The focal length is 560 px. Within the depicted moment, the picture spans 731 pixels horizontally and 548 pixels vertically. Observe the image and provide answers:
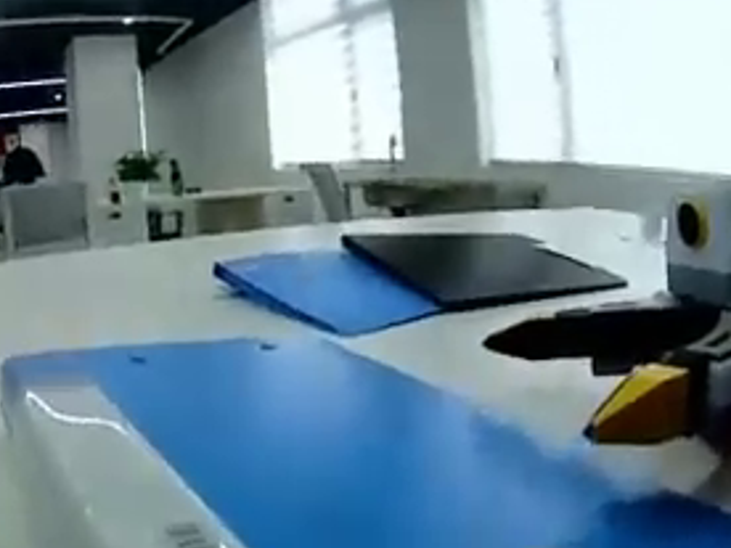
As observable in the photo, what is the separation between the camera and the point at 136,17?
5.387 metres

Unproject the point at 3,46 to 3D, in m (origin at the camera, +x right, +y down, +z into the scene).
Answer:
(-3.994, -2.795, 5.147)

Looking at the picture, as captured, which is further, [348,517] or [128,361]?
[128,361]

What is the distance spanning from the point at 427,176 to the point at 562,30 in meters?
1.349

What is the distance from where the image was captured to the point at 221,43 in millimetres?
5682

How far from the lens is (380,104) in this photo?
3.903 meters

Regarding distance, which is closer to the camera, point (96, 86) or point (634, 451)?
point (634, 451)

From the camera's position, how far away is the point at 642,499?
0.710 feet

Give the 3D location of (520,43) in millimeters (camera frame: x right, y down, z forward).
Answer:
(921, -1244, 2846)

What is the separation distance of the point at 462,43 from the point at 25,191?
258.7cm

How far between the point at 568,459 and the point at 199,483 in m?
0.171

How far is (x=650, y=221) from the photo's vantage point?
4.488ft

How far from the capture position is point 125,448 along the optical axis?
189 millimetres

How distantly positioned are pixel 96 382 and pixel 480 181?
2949 millimetres

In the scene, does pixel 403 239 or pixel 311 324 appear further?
pixel 403 239

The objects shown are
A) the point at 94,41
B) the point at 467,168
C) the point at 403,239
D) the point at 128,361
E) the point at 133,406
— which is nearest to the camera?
the point at 133,406

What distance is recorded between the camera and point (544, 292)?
61.8 cm

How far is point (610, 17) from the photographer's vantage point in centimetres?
237.7

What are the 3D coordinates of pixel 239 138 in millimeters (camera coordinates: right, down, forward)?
(-1282, -1436, 5707)

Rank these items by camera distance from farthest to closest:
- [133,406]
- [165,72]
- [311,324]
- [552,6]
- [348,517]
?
[165,72], [552,6], [311,324], [133,406], [348,517]

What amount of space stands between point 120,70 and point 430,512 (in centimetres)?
679.1

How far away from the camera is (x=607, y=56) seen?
244.8 cm

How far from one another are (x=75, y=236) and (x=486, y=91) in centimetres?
241.6
